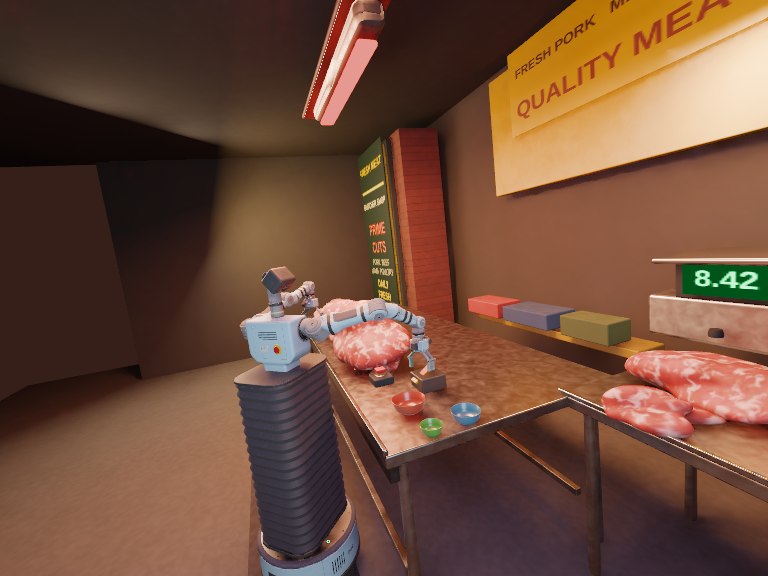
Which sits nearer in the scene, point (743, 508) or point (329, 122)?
point (743, 508)

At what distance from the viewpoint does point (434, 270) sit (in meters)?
4.603

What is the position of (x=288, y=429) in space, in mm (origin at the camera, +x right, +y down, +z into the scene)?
(-415, 615, 1490)

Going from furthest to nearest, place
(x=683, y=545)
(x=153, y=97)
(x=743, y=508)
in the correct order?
(x=153, y=97), (x=743, y=508), (x=683, y=545)

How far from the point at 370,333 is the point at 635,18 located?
2481 mm

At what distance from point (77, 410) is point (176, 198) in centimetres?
306.6

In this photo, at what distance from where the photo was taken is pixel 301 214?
574.2cm

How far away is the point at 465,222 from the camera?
438.4 cm

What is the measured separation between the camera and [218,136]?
4.333 m

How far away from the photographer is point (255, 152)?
5167 millimetres

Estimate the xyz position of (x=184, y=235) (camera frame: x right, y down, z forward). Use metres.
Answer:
(-3.018, -0.794, 5.187)

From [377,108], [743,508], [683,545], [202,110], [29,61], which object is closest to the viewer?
[683,545]

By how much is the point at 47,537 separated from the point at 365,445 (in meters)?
2.120

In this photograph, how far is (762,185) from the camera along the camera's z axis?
5.913 feet

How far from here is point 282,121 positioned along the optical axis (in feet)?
13.412

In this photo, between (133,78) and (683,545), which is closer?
(683,545)

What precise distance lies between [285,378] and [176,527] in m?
1.551

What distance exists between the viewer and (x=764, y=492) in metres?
0.905

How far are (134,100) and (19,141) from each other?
182.1 centimetres

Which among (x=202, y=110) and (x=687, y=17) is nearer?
(x=687, y=17)

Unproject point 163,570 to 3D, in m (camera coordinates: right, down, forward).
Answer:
(-1.197, 1.534, 1.861)

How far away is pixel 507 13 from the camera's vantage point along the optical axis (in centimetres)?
253.4

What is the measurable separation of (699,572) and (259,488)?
2.020 m
